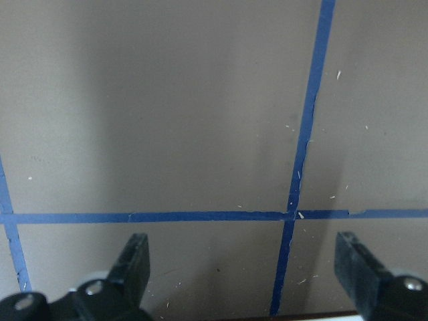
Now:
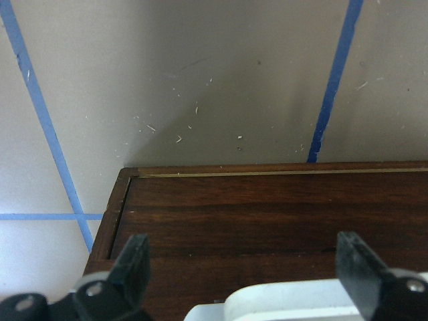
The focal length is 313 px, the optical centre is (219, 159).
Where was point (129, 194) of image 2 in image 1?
out of view
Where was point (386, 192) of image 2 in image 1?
out of view
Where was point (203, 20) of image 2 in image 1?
[173, 246]
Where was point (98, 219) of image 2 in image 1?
out of view
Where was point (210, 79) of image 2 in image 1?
[179, 283]
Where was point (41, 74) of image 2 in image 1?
[36, 285]
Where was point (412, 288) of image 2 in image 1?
on the gripper
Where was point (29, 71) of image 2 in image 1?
[25, 284]
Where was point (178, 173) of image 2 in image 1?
out of view
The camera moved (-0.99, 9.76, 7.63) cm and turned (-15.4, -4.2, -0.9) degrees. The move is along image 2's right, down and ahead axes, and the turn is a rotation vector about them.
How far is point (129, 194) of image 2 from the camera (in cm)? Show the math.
Match in image 1: out of view, so can't triangulate
Estimated depth ≈ 26.9 cm
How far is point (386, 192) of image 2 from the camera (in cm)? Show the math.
Match in image 1: out of view, so can't triangulate
Estimated depth ≈ 27.9 cm
